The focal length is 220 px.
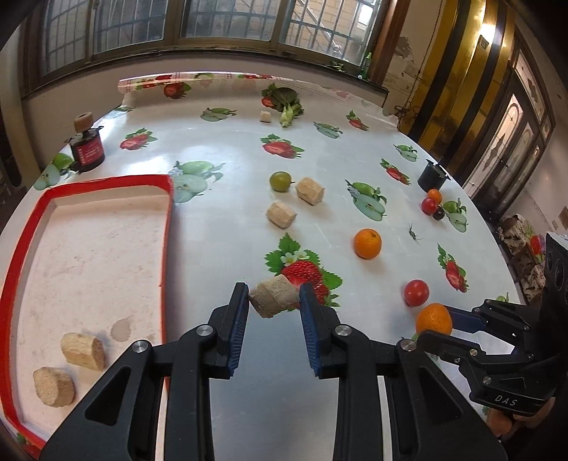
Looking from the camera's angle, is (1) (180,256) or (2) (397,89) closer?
(1) (180,256)

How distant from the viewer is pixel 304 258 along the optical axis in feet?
0.733

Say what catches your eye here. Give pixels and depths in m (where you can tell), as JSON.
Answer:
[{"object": "red-rimmed tray", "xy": [164, 227]}, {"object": "red jar", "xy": [88, 151]}, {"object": "tan cork-like chunk", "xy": [272, 296], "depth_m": 0.113}, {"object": "green fruit", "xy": [280, 181], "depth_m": 0.268}]

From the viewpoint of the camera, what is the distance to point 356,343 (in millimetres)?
70

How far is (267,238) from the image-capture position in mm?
230

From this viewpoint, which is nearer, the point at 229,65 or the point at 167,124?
the point at 167,124

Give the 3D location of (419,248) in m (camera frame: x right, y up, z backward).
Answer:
(0.218, -0.024, -0.272)

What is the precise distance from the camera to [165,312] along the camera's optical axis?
0.519ft

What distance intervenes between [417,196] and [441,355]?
0.360 m

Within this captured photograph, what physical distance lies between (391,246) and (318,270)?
123 mm

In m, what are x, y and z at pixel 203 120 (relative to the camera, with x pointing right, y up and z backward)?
(-0.145, 0.235, -0.399)

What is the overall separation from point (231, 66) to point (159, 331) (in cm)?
131.0

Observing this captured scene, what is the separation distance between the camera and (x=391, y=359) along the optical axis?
6.4 cm

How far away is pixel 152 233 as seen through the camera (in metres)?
0.203

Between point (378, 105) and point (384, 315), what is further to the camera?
point (378, 105)

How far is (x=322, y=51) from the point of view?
106.1 centimetres

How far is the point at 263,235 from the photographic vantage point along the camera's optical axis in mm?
232

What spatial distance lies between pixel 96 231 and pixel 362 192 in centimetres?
37.6
